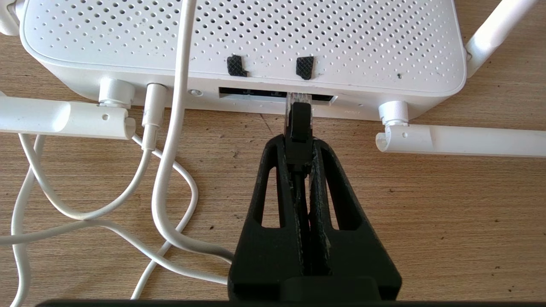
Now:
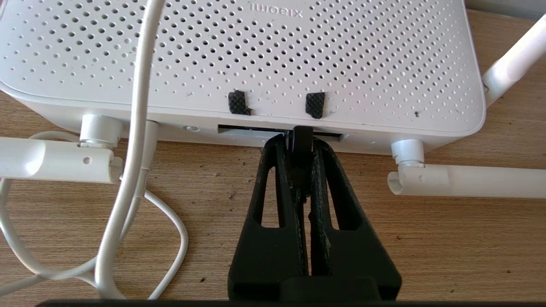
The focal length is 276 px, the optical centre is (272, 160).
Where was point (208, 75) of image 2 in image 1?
[209, 42]
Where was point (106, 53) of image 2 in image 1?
[119, 24]
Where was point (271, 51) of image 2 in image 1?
[264, 21]
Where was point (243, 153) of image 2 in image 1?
[244, 117]
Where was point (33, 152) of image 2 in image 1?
[60, 110]
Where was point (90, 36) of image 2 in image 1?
[106, 10]
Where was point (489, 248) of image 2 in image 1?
[477, 200]
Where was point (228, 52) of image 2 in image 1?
[227, 22]
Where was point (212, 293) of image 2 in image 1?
[221, 239]
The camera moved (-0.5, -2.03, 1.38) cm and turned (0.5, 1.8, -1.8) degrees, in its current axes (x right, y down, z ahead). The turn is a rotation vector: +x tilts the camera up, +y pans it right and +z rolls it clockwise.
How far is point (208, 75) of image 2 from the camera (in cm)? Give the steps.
Match in image 1: (209, 42)
Lens distortion: small
Without the rotation = (209, 42) rotated by (-0.5, -1.8, 1.8) degrees = (204, 42)
Shift in y = 42 - 75 = -33 px
Pixels from centre = 42 - 160 = -118 px
Depth = (focal length · move down - pixels from centre · move ahead) / shift = (276 · (-2.03) - (-118) · 1.38) / (-33) = (-560.28 - (-162.84)) / (-33) = -397.44 / (-33) = 12.0 cm
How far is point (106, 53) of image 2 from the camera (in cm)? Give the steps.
Match in image 1: (119, 24)
Lens distortion: small
Without the rotation = (119, 24) rotated by (-0.5, -1.8, 1.8) degrees = (113, 20)
Shift in y = 20 - 53 = -33 px
Pixels from centre = 20 - 160 = -140 px
Depth = (focal length · move down - pixels from centre · move ahead) / shift = (276 · (-2.03) - (-140) · 1.38) / (-33) = (-560.28 - (-193.2)) / (-33) = -367.08 / (-33) = 11.1 cm
